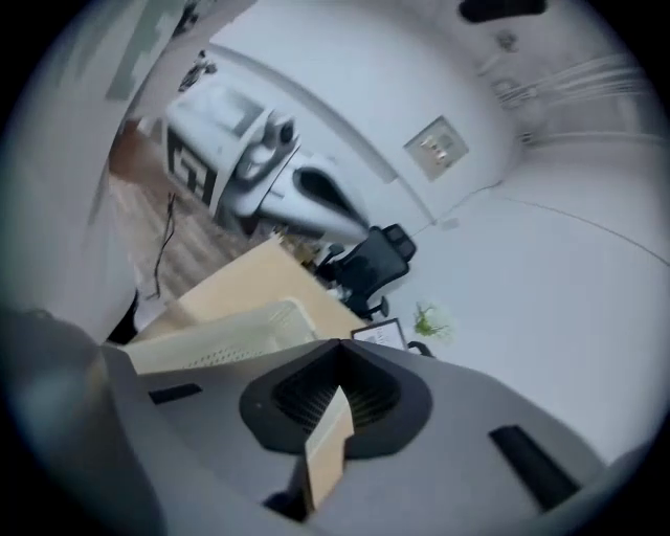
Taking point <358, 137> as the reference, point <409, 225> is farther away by 0.3 m.
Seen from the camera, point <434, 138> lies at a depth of 1.2 m.
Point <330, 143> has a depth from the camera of 1.4 m.
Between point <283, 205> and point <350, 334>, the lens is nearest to point <283, 205>.
